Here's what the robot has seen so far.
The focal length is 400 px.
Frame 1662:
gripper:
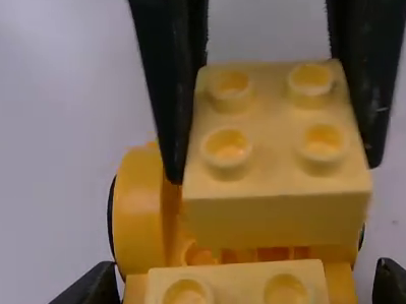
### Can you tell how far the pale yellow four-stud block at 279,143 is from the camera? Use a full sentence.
Relative to the camera, the pale yellow four-stud block at 279,143 sits at a depth of 7.4 centimetres.

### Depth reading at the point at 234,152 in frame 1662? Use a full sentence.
In camera coordinates, the point at 234,152 in frame 1662 has a depth of 7.4 centimetres.

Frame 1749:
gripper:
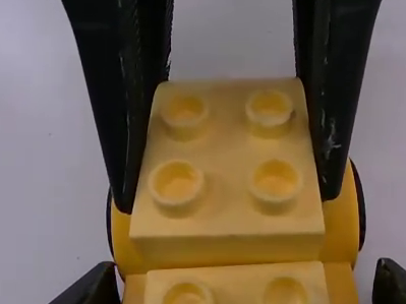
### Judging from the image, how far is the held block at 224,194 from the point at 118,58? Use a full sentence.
The held block at 224,194 and the point at 118,58 are 2.9 centimetres apart.

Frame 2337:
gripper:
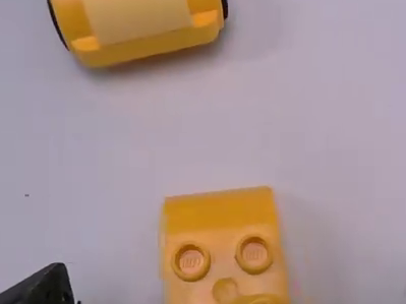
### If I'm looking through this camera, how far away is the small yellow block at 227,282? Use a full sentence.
Seen from the camera, the small yellow block at 227,282 lies at a depth of 9.5 centimetres.

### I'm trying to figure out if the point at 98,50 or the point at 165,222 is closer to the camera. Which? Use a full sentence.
In the depth comparison of the point at 98,50 and the point at 165,222, the closer one is the point at 165,222.

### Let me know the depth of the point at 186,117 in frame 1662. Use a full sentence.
The camera is separated from the point at 186,117 in frame 1662 by 7.7 centimetres.

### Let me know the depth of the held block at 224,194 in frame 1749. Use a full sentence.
The estimated depth of the held block at 224,194 in frame 1749 from the camera is 7.2 centimetres.

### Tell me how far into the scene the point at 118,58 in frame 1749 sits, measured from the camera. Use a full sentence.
Seen from the camera, the point at 118,58 in frame 1749 lies at a depth of 6.6 centimetres.

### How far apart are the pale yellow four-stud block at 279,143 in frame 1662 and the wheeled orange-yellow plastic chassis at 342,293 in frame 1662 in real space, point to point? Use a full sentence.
In the real scene, the pale yellow four-stud block at 279,143 in frame 1662 and the wheeled orange-yellow plastic chassis at 342,293 in frame 1662 are separated by 3.5 centimetres, point to point.

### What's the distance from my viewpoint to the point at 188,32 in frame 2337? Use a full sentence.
The camera depth at the point at 188,32 in frame 2337 is 13.6 centimetres.

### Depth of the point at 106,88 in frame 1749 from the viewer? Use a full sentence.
The distance between the lens and the point at 106,88 in frame 1749 is 6.8 centimetres.

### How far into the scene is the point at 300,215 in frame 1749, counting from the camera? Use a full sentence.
Looking through the camera, the point at 300,215 in frame 1749 is about 6.8 centimetres away.

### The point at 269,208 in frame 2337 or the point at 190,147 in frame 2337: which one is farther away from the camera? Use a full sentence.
From the camera's viewpoint, the farther of the point at 269,208 in frame 2337 and the point at 190,147 in frame 2337 is the point at 190,147 in frame 2337.

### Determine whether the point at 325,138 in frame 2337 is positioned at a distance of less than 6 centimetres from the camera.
No

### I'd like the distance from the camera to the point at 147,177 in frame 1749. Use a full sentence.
In camera coordinates, the point at 147,177 in frame 1749 has a depth of 7.5 centimetres.

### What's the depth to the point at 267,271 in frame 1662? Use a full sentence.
Along the camera's viewing axis, the point at 267,271 in frame 1662 is 7.1 centimetres out.

